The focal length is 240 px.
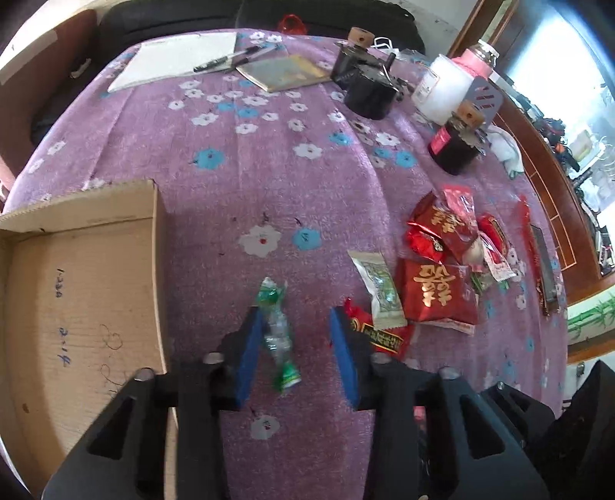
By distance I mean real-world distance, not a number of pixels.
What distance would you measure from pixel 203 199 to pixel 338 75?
0.829 feet

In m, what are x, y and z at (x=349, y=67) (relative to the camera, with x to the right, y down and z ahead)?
(0.069, -0.239, 0.232)

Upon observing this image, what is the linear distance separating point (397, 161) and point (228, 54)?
0.295m

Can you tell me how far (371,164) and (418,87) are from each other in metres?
0.240

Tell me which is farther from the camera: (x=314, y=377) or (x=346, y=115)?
(x=346, y=115)

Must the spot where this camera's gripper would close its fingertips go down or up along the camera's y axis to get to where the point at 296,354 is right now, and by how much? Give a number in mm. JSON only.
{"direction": "down", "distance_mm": 28}

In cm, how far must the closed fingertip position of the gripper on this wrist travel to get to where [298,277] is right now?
2.9

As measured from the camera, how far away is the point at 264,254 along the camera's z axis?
0.155 metres

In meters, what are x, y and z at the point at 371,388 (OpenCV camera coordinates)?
(0.026, 0.046, 0.068)

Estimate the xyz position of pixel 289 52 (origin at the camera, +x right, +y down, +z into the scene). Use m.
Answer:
(-0.011, -0.318, 0.279)

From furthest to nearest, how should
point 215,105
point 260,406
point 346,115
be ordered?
point 346,115, point 215,105, point 260,406

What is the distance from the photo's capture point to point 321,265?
160mm

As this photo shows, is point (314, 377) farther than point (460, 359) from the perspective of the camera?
No

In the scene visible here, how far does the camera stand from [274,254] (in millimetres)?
157

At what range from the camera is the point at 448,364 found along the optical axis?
0.150 meters

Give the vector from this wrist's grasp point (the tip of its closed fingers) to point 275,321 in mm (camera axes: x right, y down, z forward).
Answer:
(-12, 7, 5)

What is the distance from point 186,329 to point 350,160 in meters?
0.190

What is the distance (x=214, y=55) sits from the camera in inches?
9.78

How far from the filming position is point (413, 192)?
0.669ft

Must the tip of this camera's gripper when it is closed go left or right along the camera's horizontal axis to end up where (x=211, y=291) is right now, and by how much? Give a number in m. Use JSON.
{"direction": "left", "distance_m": 0.053}

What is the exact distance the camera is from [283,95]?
234 mm

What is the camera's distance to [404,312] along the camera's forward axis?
15.2 cm

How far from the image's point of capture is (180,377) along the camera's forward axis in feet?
0.204

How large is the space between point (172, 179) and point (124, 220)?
0.051 meters

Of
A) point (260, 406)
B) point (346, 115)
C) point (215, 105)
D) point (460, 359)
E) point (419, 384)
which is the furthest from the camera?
point (346, 115)

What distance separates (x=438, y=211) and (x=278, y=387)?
0.195 meters

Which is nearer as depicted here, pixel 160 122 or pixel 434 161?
pixel 160 122
